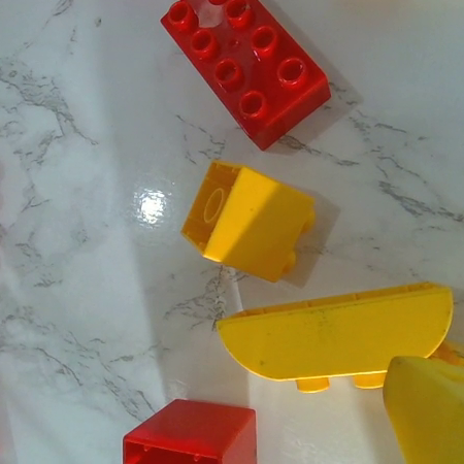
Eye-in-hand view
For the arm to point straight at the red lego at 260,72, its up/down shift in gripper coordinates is 6.0 centimetres up.
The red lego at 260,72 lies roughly 10.1 centimetres from the fingertips.
